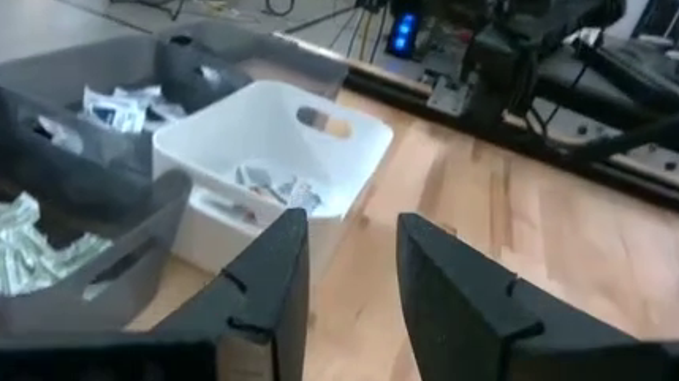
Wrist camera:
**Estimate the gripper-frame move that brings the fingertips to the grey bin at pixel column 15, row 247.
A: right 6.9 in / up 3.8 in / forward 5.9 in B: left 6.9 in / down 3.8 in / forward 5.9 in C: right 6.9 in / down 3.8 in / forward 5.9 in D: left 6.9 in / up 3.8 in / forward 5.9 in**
B

